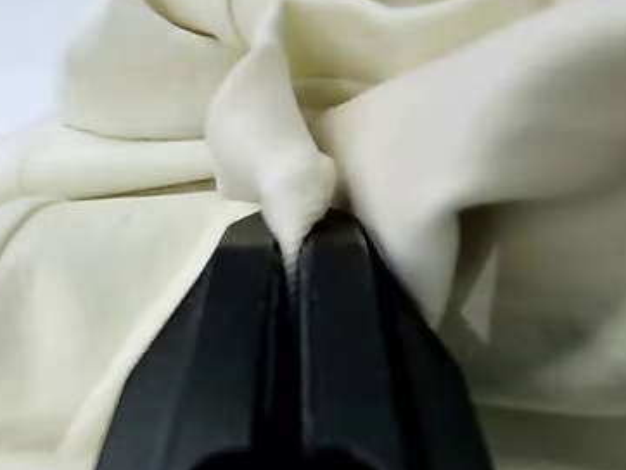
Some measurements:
Input: which one closer to camera, the spot at pixel (116, 282) or the spot at pixel (471, 330)? Return JSON.
Output: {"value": "spot at pixel (471, 330)"}
Input: Depth check: is the spot at pixel (189, 137) in front of the fabric seen at (284, 178) from the camera's point of view? Return JSON.
Output: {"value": false}
Input: How far is the spot at pixel (320, 201) from where the picture was taken (centimetres)? Return JSON.
Output: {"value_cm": 8}
